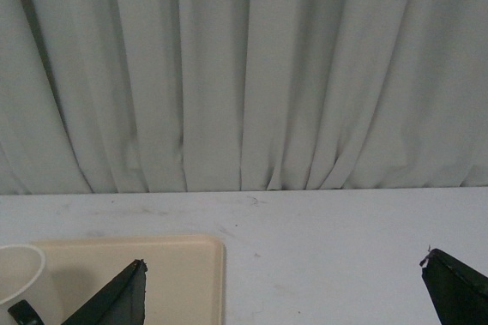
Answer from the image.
Prompt: gripper to the plate at x=179, y=301: go left or go right?
Response: Left

Prompt: Is the mug at x=3, y=301 to your left, gripper-wise? (Y/N)
Response: Y

Prompt: How much farther forward along the tool axis is the mug at x=3, y=301 than the fingertips?
Response: 13.8 cm

Prompt: How much distance separates the camera from the plate at x=179, y=301?
Response: 42.0 cm

